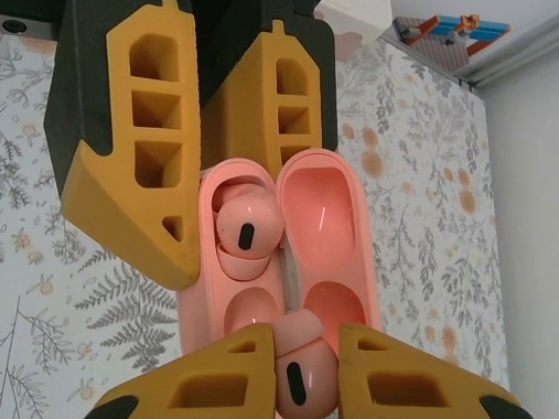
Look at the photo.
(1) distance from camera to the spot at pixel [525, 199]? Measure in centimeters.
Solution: 71.7 cm.
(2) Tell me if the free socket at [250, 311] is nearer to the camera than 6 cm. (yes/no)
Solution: No.
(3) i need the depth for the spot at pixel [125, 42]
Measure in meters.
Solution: 0.093 m.
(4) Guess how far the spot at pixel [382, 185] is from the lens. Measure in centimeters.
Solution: 58.9 cm.
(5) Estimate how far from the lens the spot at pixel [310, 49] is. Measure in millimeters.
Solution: 121 mm.
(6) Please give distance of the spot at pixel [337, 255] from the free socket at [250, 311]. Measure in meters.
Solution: 0.025 m.
